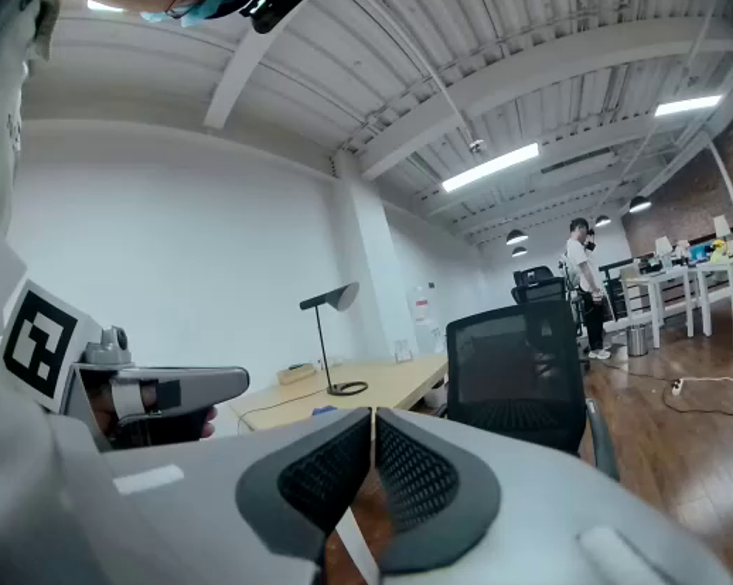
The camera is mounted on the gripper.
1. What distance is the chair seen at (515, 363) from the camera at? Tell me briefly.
Around 0.62 metres.
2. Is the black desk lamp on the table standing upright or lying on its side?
The desk lamp is standing upright.
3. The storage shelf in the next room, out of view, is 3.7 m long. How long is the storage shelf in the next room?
It is 3.7 m long.
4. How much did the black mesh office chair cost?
I can't tell the chair's price from the photo.
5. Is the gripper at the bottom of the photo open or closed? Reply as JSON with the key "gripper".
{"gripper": "closed"}
